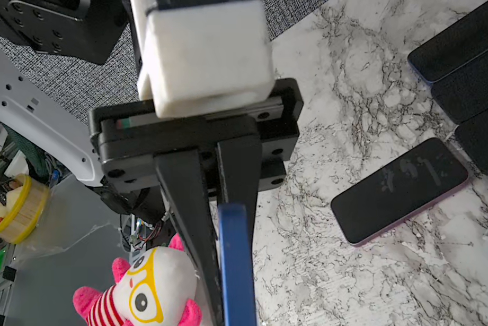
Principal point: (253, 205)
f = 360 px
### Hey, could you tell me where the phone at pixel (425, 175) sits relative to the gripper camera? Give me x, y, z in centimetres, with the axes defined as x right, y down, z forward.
(20.8, -2.4, 40.5)

